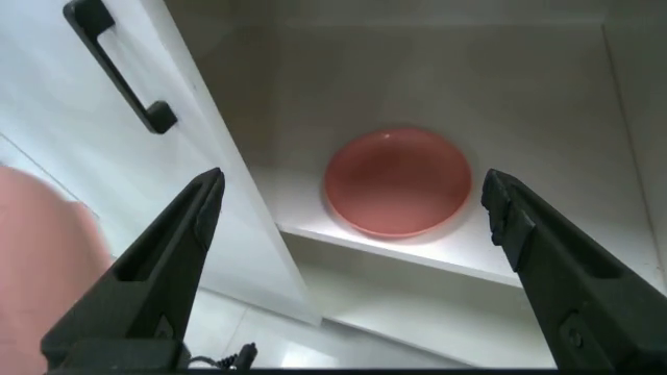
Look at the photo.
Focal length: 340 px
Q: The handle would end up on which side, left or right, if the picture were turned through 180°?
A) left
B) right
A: B)
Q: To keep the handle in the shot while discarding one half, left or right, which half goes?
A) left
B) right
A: B)
